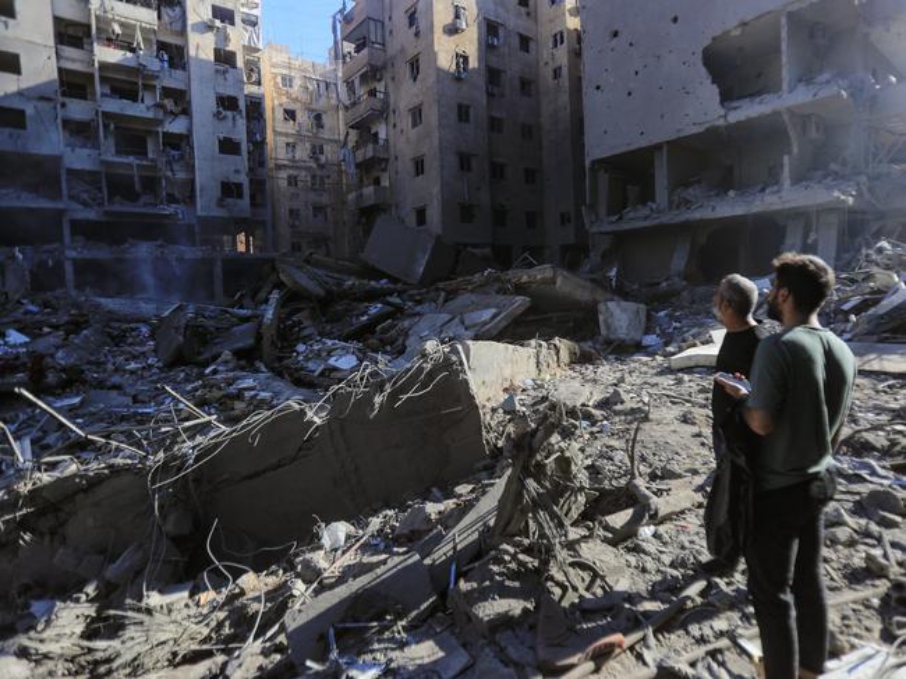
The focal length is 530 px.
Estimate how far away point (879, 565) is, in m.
2.600
